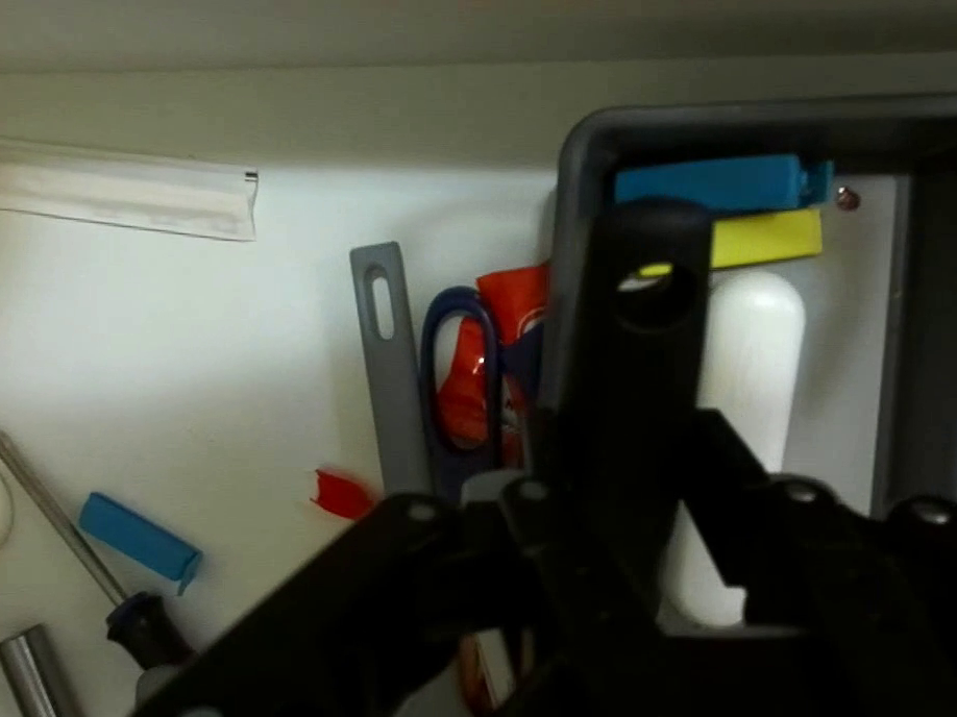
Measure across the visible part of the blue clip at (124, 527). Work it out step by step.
True span ≈ 5.8 cm
Endpoints: (86, 502), (194, 575)
Apparent span = √((194 - 86)² + (575 - 502)²) = 130 px
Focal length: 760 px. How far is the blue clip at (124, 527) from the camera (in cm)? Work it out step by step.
Depth = focal length × true span / apparent span = 760 × 5.8 / 130 = 33.9 cm
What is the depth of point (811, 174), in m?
0.221
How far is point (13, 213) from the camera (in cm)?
32.4
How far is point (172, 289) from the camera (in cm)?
31.1
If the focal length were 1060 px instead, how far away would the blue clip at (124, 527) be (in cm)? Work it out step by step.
Depth = focal length × true span / apparent span = 1060 × 5.8 / 130 = 47.3 cm
